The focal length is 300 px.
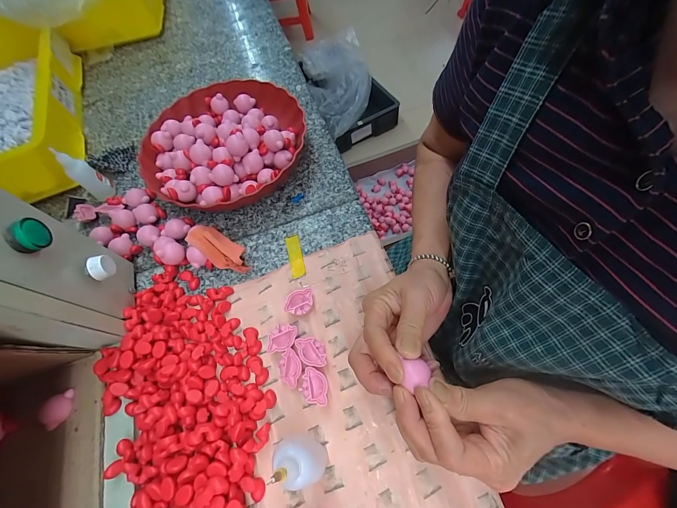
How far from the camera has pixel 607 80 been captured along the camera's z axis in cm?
14.5

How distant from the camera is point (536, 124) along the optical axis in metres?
0.198

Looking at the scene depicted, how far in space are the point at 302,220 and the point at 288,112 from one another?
19.4 centimetres

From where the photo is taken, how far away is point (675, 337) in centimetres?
16.8

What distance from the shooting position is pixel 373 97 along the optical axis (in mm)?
1445

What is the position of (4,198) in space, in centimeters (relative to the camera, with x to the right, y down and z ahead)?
(-29.4, -4.9, 26.2)

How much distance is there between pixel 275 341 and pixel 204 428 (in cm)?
10.0

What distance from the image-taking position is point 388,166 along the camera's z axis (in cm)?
136.0

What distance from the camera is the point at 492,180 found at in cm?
23.3

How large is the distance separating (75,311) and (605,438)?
47.0 cm

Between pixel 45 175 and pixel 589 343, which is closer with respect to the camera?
pixel 589 343

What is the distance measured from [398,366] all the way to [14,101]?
85.5cm

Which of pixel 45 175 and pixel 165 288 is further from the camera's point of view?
pixel 45 175

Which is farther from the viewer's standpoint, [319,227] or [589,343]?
[319,227]

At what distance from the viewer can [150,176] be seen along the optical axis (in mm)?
433

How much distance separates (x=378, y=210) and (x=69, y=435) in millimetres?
1122

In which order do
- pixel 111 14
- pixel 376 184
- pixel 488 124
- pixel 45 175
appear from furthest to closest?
pixel 376 184 > pixel 111 14 > pixel 45 175 > pixel 488 124

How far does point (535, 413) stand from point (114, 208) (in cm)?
57.0

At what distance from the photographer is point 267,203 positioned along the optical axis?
44.0 centimetres

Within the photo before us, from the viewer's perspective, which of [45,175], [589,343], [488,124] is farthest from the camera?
[45,175]

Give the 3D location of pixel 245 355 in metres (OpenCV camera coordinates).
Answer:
(-0.102, 0.111, 0.326)

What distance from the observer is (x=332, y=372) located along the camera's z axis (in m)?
0.314

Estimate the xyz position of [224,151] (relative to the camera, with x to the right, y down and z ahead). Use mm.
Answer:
(-165, -148, 429)
